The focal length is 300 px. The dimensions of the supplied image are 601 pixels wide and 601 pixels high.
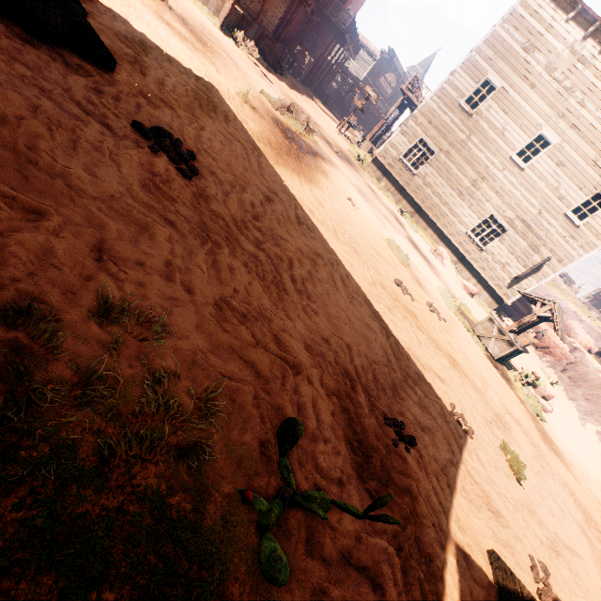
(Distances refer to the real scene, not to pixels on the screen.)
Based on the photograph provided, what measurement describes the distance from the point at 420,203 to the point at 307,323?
17.8m

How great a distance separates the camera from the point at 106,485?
1.21 m

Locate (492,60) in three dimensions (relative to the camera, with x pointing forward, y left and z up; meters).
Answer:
(15.41, -9.85, 12.31)

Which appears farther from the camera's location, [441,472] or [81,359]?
[441,472]

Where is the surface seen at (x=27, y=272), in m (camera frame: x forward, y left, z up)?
(1.50, 1.36, 0.14)

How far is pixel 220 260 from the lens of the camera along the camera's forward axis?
269 cm

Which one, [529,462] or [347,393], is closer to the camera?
[347,393]

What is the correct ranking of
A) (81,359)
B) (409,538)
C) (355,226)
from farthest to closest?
(355,226) > (409,538) > (81,359)

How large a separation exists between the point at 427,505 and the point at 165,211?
140 inches

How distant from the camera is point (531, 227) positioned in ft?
53.2

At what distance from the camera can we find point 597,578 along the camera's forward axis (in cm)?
455

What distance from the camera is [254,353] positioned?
221 cm

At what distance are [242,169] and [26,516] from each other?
192 inches

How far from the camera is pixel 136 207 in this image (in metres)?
2.31

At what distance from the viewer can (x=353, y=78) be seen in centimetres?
3666

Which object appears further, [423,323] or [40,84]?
[423,323]

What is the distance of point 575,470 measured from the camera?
8.11 metres

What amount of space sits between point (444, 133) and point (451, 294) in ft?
35.4

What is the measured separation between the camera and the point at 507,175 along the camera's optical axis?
1616 cm

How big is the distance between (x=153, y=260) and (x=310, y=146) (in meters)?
9.77

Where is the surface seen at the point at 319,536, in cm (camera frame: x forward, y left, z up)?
(168, -11, -132)

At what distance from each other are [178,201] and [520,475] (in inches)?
248

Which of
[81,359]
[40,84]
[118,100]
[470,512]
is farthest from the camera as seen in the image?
[118,100]
